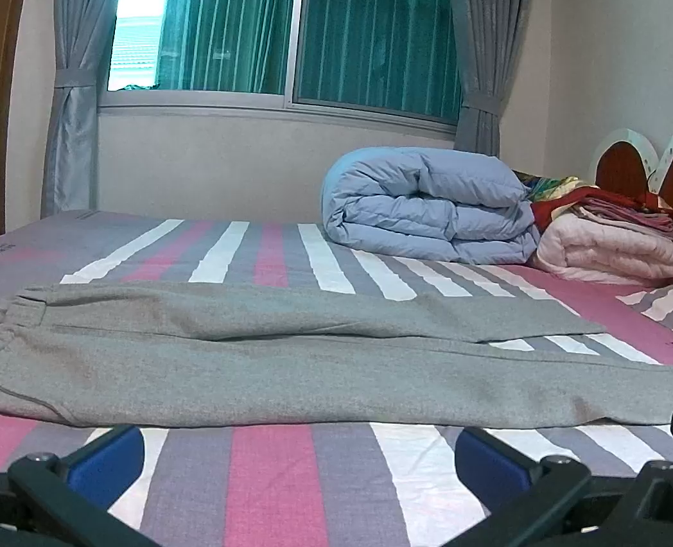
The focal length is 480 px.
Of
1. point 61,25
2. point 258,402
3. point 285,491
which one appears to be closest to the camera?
point 285,491

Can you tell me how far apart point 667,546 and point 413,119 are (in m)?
1.93

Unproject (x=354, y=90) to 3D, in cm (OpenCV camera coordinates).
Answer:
(7.8, -71.8, 180.4)

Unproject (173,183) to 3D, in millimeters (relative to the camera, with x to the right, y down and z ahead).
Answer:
(-584, -332, 1659)

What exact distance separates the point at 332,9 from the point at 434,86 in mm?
517

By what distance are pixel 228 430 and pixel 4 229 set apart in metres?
1.65

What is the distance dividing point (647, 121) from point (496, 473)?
1.71 m

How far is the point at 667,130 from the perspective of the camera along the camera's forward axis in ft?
4.14

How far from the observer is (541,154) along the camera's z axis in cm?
194.3

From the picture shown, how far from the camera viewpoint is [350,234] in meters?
1.07

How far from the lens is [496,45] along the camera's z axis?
173.4cm

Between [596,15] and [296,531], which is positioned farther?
[596,15]

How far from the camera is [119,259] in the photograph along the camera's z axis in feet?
2.50

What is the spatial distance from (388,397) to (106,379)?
0.737ft

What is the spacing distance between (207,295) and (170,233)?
0.58 metres

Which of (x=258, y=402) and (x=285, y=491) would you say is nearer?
(x=285, y=491)

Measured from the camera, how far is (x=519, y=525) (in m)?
0.07

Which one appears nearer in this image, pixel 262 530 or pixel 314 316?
pixel 262 530

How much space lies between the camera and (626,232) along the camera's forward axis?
107.2 cm

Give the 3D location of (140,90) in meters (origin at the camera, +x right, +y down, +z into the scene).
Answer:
(-0.704, -0.689, 1.585)

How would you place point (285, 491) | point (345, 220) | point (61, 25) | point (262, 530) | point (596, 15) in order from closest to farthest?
point (262, 530)
point (285, 491)
point (345, 220)
point (61, 25)
point (596, 15)

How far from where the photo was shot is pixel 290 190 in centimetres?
177.3

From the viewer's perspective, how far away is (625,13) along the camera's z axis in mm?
1363
